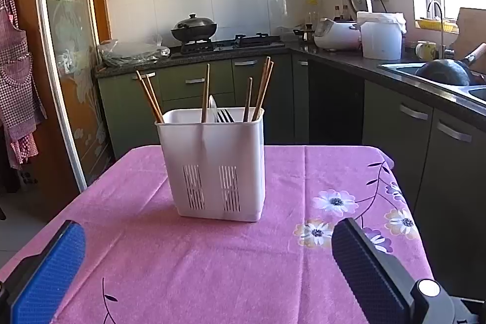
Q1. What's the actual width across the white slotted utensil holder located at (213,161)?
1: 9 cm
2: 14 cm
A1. 2

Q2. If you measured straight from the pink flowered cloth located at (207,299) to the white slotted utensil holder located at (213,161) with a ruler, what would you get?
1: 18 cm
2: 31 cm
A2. 1

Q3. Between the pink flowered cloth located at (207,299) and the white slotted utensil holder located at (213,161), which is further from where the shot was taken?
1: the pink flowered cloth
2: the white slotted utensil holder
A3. 2

